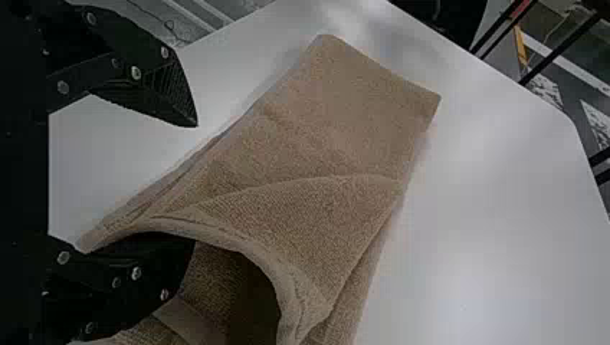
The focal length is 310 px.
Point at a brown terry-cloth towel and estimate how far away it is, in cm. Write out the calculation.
Position in the image: (282, 197)
Opposite edges: (212, 142), (359, 314)
Apparent size = sqrt((359 - 212)^2 + (314 - 142)^2) = 226 px
Real size: about 18.1 cm
Distance from the camera = focal length * real size / apparent size = 310 * 18.1 / 226 = 24.8 cm
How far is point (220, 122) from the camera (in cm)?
29.1
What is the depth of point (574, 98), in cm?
361.2
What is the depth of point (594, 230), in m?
0.417
